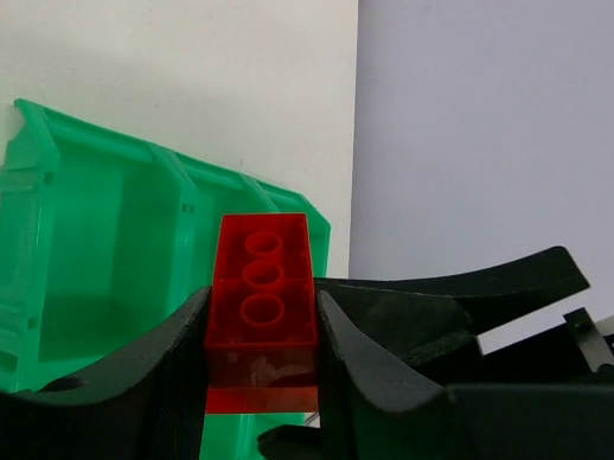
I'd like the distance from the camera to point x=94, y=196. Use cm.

38.2 centimetres.

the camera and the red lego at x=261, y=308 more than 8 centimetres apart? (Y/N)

Y.

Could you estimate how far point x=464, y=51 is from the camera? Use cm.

71.6 centimetres.

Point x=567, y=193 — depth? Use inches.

26.3 inches.

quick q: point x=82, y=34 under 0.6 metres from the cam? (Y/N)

Y.

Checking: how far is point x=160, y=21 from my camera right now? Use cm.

43.0 centimetres.

